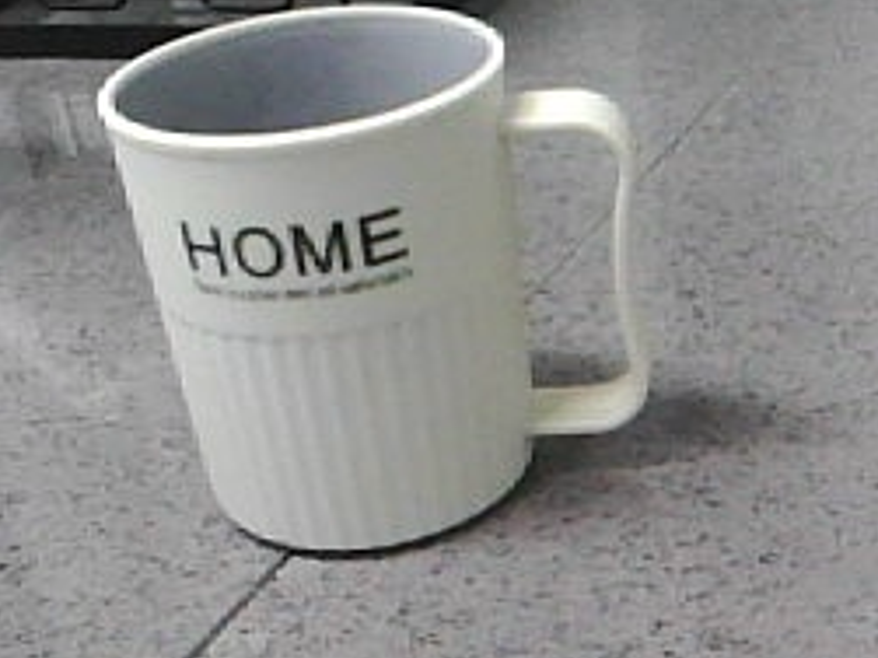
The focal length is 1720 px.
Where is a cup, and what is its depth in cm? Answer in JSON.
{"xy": [316, 173], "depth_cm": 32.3}
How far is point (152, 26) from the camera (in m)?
0.683
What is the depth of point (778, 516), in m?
0.373
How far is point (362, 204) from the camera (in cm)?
32.9
